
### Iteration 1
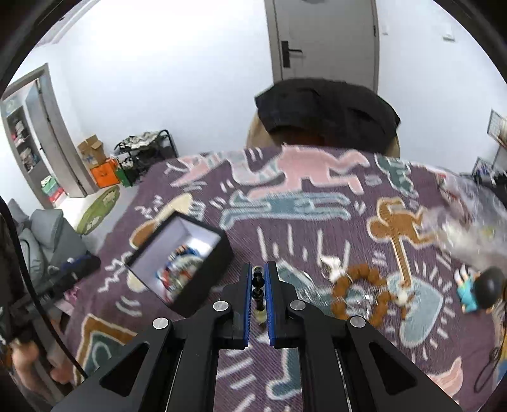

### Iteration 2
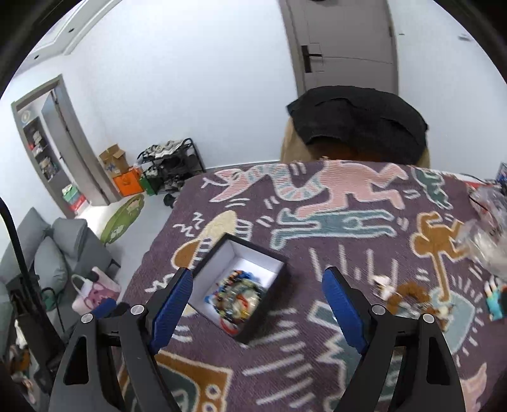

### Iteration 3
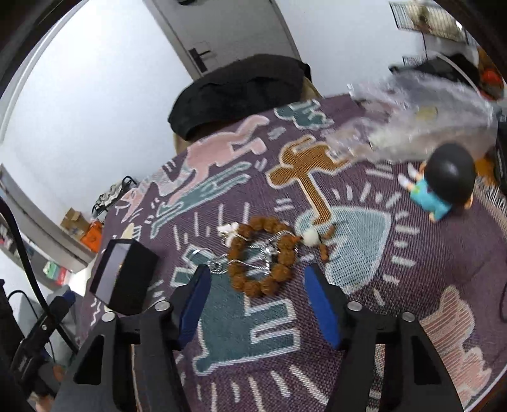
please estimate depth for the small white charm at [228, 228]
That's 261 millimetres.
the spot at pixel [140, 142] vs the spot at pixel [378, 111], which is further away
The spot at pixel [140, 142] is further away.
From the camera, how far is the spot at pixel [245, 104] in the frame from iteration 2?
Maybe 1409 millimetres.
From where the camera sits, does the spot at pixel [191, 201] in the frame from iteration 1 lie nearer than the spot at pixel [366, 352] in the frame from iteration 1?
nope
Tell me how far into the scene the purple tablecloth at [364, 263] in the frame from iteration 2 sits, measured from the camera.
257 millimetres or so.
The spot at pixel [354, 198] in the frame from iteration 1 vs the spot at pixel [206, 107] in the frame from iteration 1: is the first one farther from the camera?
nope
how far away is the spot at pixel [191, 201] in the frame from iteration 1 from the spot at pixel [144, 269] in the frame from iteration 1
About 177 millimetres, straight-line.
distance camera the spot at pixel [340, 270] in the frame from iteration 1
The depth is 239 millimetres.
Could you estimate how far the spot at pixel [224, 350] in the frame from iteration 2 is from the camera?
The camera is 210 millimetres from the spot at pixel [224, 350] in the frame from iteration 2.
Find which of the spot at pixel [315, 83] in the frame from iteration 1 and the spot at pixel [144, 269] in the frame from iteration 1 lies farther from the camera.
The spot at pixel [315, 83] in the frame from iteration 1.
